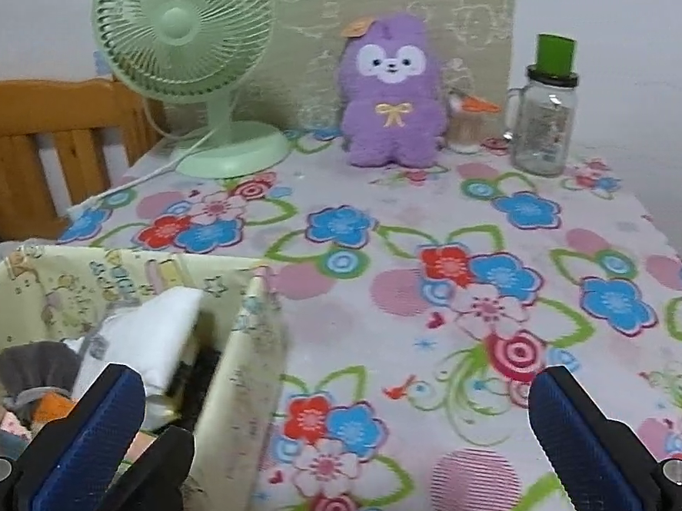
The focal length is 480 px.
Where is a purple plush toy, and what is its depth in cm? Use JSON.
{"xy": [393, 93], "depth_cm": 58.2}
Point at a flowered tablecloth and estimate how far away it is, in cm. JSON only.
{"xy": [493, 324], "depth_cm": 36.2}
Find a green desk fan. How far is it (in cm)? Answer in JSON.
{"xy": [193, 33], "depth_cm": 45.8}
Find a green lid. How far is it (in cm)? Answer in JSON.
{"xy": [554, 54], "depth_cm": 51.7}
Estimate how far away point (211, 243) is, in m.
0.470
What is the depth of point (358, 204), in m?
0.529
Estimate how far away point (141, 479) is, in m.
0.099
